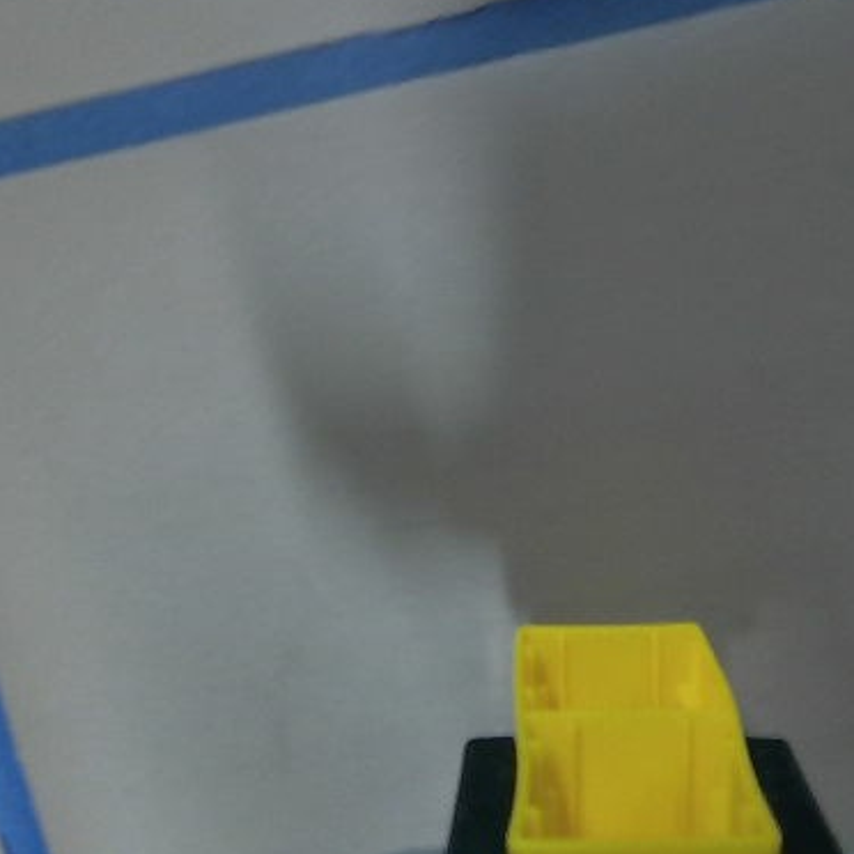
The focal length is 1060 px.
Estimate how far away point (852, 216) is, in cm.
19.8
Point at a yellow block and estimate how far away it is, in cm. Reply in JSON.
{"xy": [653, 797], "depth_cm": 14.3}
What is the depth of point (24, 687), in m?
0.214
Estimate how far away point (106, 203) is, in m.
0.198
